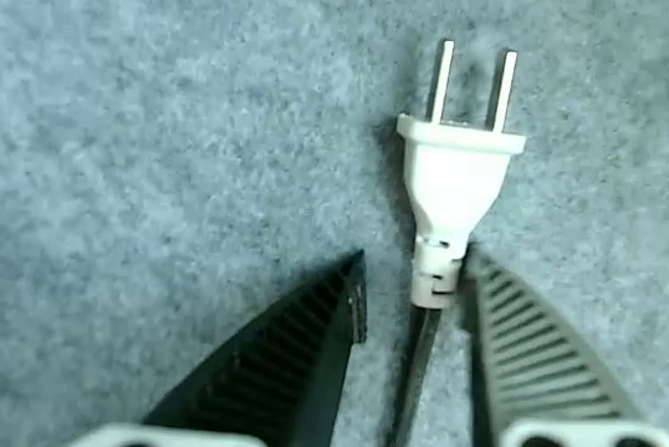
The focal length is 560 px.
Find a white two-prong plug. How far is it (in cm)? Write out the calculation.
Position in the image: (454, 161)
Endpoints: (405, 177), (506, 168)
Span in the image = sqrt((506 - 405)^2 + (177 - 168)^2) = 101 px
True span: about 1.9 cm
Depth = focal length * true span / span in the image = 560 * 1.9 / 101 = 10.5 cm
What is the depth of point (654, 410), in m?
0.135
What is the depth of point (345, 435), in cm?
12.3
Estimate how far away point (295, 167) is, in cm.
11.0
